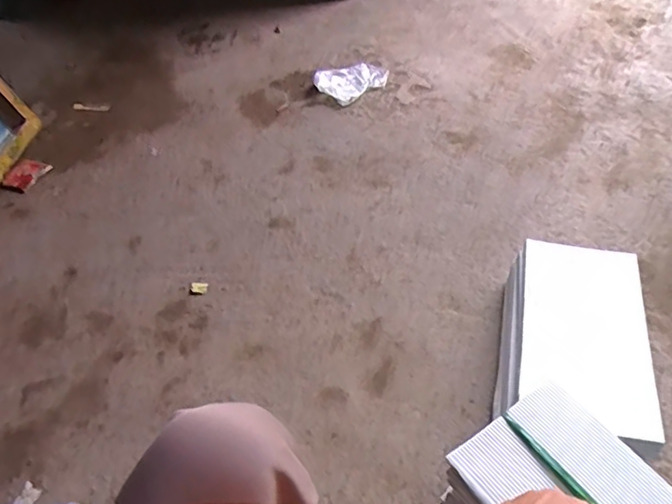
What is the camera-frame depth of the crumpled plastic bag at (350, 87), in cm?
132.2
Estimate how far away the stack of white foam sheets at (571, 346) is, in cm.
74.0
